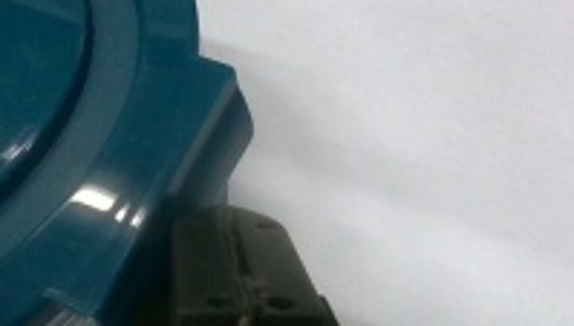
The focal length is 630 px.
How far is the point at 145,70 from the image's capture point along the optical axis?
0.327 ft

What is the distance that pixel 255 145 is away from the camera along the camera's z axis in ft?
0.608

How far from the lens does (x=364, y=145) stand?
0.619ft

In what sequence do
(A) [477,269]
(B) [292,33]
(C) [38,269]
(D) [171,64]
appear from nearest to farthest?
(C) [38,269] → (D) [171,64] → (A) [477,269] → (B) [292,33]

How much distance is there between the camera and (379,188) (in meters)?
0.180

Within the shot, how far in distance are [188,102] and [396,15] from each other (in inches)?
5.56

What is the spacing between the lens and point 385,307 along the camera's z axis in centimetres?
15.8

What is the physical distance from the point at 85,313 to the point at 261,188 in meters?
0.103

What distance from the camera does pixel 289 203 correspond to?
0.572 feet

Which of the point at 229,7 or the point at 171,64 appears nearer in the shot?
the point at 171,64

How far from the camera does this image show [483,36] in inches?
8.66

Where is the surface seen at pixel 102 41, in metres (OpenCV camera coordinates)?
(-0.032, -0.021, 0.106)

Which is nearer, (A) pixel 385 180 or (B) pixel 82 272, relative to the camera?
(B) pixel 82 272

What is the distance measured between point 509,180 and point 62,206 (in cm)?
13.6

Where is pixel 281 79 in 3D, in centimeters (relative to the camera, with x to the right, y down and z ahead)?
(-0.3, -2.6, 20.2)

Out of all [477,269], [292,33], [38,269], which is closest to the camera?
[38,269]

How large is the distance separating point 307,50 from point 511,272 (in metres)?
0.091

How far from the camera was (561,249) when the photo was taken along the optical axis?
0.173 m

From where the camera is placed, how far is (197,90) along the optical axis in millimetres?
98

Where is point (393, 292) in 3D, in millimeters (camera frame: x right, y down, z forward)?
(26, 32, 161)

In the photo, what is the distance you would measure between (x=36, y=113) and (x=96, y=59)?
0.017m

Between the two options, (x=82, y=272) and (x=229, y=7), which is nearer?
(x=82, y=272)
